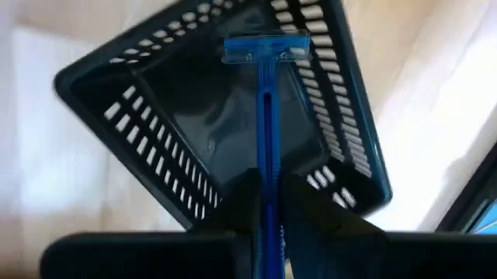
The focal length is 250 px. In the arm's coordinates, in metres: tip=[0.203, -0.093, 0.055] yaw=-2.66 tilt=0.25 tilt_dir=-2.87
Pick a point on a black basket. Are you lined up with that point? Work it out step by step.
Black basket: at (234, 125)
Spot straight below the gripper: (239, 126)
Gap right in the image ≈ -0.004 m
Gap up in the image ≈ 0.001 m
Image right, in the arm's axes = (cos(yaw), sin(yaw)) = (cos(-2.66), sin(-2.66)) = (-0.886, -0.463)
Image up, in the arm's axes = (-sin(yaw), cos(yaw)) = (0.463, -0.886)
Move = gap right × image right + gap up × image up = -0.004 × (-0.886, -0.463) + 0.001 × (0.463, -0.886) = (0.004, 0.001) m
Target = tip + move = (0.203, -0.093) + (0.004, 0.001) = (0.207, -0.092) m
Length of the move = √(0.004² + 0.001²) = 0.004 m
Lined up (within 0.02 m)? 0.004 < 0.02, so yes
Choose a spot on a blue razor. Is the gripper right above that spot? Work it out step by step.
Blue razor: at (265, 116)
Spot straight below the gripper: (239, 126)
Gap right in the image ≈ -0.003 m
Gap up in the image ≈ 0.029 m
Image right, in the arm's axes = (cos(yaw), sin(yaw)) = (cos(-2.66), sin(-2.66)) = (-0.886, -0.463)
Image up, in the arm's axes = (-sin(yaw), cos(yaw)) = (0.463, -0.886)
Move = gap right × image right + gap up × image up = -0.003 × (-0.886, -0.463) + 0.029 × (0.463, -0.886) = (0.016, -0.024) m
Target = tip + move = (0.203, -0.093) + (0.016, -0.024) = (0.219, -0.117) m
Length of the move = √(0.016² + (-0.024)²) = 0.029 m
Lined up (within 0.02 m)? 0.029 ≥ 0.02, so no
